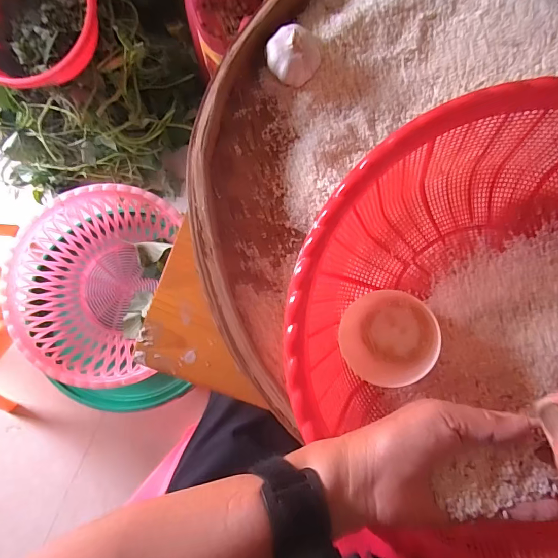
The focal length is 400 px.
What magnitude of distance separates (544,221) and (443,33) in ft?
0.71

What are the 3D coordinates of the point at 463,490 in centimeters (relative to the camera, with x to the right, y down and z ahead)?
(12.2, 14.0, 26.5)

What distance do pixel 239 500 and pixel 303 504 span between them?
38mm

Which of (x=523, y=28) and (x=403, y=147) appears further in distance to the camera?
(x=523, y=28)

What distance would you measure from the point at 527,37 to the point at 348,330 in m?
0.32

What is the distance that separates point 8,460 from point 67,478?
0.15 meters

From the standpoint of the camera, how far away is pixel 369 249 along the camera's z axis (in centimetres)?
39.5

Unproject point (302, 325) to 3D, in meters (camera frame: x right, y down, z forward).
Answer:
(0.017, 0.034, 0.294)

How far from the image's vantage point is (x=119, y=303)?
2.043 feet

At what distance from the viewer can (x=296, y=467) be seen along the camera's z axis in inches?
10.15

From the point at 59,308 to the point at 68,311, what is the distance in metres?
0.01

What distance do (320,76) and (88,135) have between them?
0.73 metres

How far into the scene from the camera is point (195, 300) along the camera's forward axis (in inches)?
16.64

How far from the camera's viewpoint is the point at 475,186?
376 mm

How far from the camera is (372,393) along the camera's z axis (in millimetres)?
393

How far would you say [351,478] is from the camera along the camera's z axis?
0.25 meters

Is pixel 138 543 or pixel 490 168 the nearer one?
pixel 138 543

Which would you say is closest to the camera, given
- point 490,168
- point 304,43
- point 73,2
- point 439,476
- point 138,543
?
point 138,543

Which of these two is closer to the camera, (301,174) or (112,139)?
(301,174)

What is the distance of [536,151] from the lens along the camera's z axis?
33.5 centimetres

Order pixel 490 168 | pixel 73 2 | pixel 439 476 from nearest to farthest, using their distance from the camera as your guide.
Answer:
pixel 439 476 < pixel 490 168 < pixel 73 2

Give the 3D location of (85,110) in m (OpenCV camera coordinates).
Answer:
(-0.426, -0.372, 0.885)

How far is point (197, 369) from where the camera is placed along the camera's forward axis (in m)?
0.41
